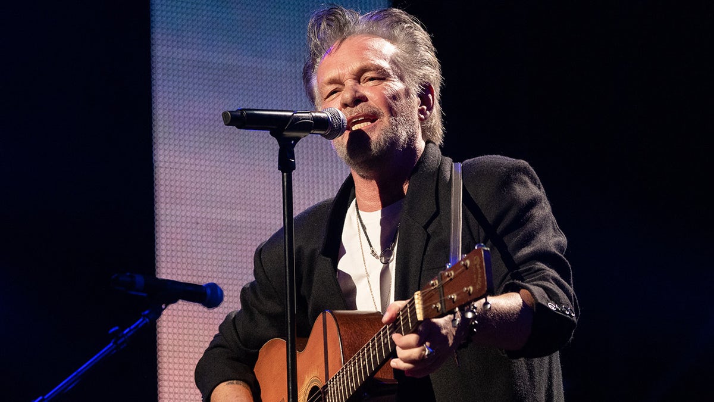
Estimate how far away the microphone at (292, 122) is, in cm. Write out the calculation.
Edge pixels: (224, 123), (346, 123)
Actual size across the line of sight ≈ 36.9 cm
Apparent size = 346 - 224 = 122 px
Focal length ≈ 1400 px
Depth = focal length × actual size / apparent size = 1400 × 36.9 / 122 = 423.4 cm
